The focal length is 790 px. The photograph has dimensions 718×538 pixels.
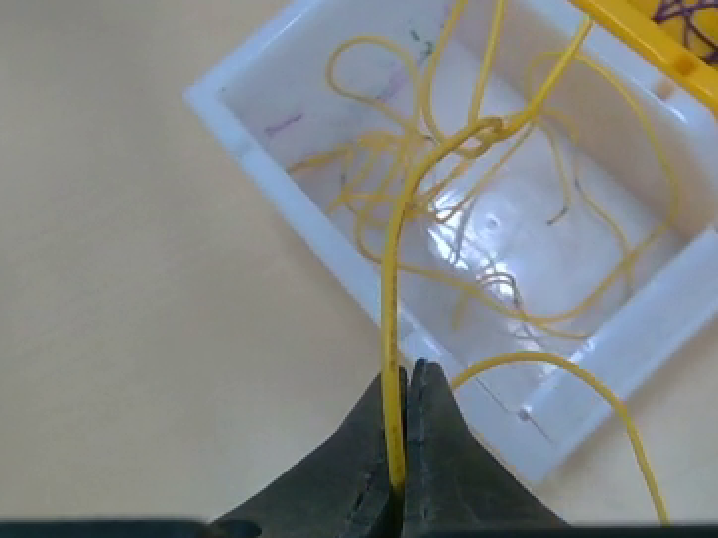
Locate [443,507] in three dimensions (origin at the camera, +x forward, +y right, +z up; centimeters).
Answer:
(7.9, 0.9, -2.4)

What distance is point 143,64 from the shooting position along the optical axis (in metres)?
0.412

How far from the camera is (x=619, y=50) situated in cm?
24.9

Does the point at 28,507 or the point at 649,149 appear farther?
the point at 28,507

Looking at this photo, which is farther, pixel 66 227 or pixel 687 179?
pixel 66 227

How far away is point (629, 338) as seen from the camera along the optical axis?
25.6cm

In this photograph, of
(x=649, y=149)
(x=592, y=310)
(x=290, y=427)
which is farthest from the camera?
(x=290, y=427)

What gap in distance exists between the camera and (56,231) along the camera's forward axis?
1.292ft

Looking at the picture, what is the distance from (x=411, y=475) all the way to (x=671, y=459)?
218mm

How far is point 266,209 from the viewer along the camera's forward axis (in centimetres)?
36.1

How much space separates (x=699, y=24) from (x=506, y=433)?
0.187 meters

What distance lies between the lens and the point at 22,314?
0.383 meters

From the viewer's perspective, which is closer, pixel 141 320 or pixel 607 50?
pixel 607 50

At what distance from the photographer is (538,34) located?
0.898 ft

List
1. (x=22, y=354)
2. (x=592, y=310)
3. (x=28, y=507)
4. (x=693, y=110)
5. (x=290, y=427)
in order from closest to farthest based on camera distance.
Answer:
(x=693, y=110) < (x=592, y=310) < (x=290, y=427) < (x=28, y=507) < (x=22, y=354)

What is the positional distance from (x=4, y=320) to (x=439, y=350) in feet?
0.769

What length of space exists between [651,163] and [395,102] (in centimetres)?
13.0

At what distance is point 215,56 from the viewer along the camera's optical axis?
0.399m

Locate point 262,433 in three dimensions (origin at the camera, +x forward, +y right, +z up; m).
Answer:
(0.327, -0.039, -0.068)

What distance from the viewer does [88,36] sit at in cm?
43.0

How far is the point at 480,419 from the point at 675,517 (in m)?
0.083

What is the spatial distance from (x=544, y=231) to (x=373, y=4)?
112 mm

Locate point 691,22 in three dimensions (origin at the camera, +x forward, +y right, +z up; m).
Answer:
(0.309, 0.136, 0.101)
